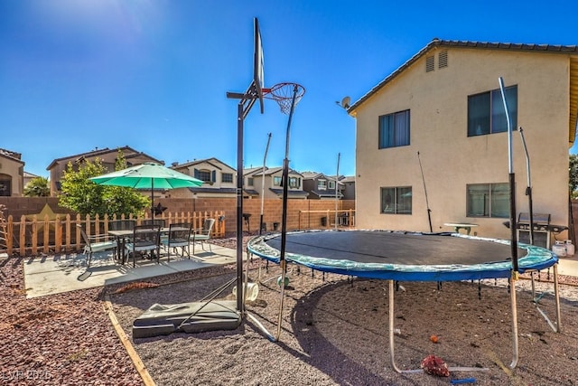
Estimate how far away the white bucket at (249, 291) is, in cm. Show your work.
Endpoints: (232, 291), (259, 291)
Actual size: about 38.9 cm
Apparent size = 259 - 232 = 27 px
Focal length: about 300 px
Depth = focal length * actual size / apparent size = 300 * 38.9 / 27 = 432.2 cm
